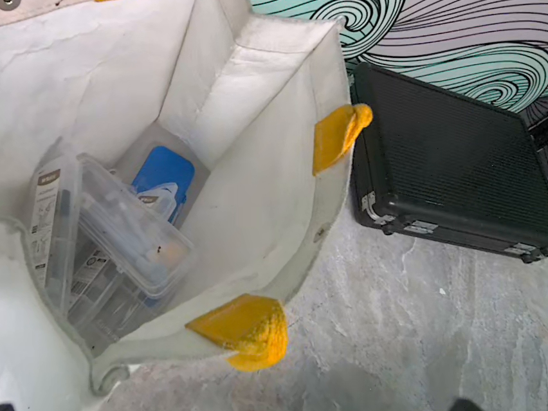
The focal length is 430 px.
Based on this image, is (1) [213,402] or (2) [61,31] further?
(1) [213,402]

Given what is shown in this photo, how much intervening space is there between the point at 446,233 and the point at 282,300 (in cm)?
39.4

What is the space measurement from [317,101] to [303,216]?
8.2cm

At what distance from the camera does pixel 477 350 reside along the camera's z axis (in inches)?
21.44

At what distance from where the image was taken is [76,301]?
0.30m

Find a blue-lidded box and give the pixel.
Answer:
(161, 179)

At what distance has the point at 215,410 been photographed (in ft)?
1.25

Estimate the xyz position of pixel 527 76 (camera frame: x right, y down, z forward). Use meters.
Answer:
(0.395, -0.193, 0.710)

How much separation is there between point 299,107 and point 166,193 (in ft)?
0.43

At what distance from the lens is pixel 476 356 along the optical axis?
54.0 centimetres

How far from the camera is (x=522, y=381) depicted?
555 millimetres

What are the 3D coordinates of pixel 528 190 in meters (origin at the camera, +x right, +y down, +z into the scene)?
(0.334, -0.021, 0.612)

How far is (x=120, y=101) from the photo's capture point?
361 millimetres

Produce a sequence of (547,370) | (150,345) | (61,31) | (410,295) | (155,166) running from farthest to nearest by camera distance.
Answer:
(547,370) > (410,295) > (155,166) > (61,31) > (150,345)

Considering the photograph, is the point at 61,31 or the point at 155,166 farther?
the point at 155,166

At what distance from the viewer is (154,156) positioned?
425 millimetres

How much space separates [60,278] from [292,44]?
0.22 metres

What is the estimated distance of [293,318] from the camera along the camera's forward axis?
45.1 centimetres
